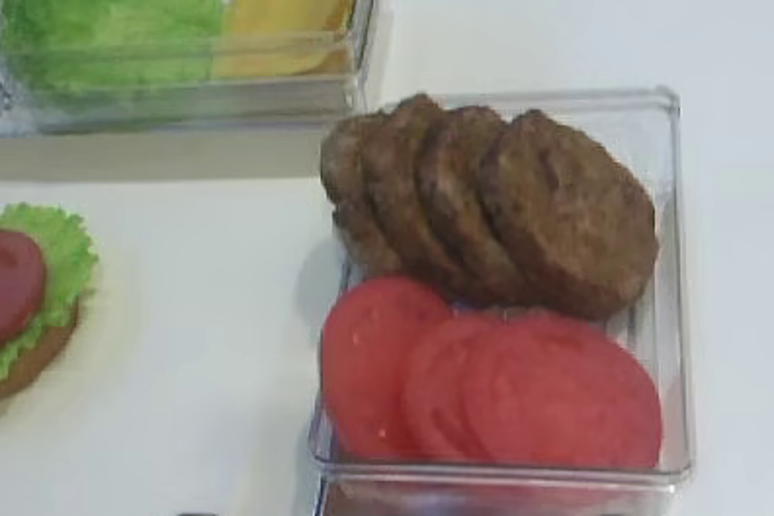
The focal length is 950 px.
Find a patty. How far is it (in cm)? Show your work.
Location: (571, 215)
Endpoints: (508, 126), (633, 300)
Apparent span = √((633 − 508)² + (300 − 126)²) = 214 px
Physical span ≈ 9.0 cm
Depth = focal length × physical span ÷ apparent span = 950 × 9.0 ÷ 214 = 40.0 cm
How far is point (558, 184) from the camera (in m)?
0.40
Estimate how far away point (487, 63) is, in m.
0.51
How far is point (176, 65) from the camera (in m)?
0.49
